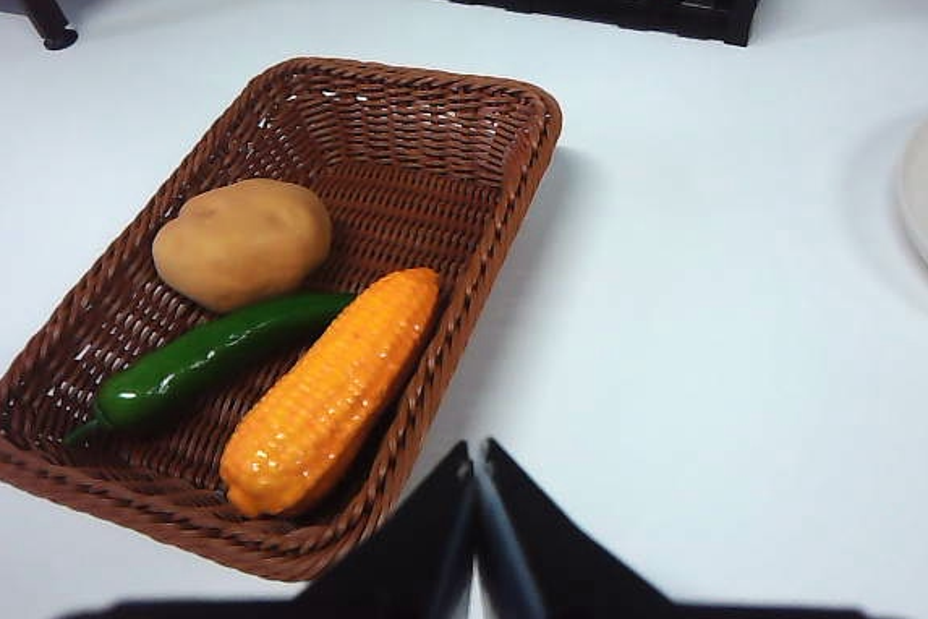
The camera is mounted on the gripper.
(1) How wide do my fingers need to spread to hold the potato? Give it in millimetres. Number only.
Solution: 61
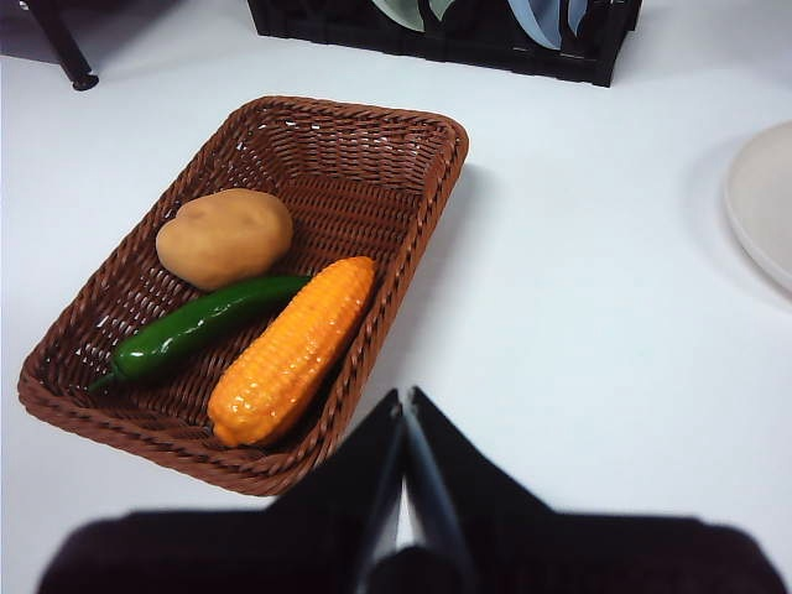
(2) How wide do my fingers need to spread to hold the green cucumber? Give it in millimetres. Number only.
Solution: 28
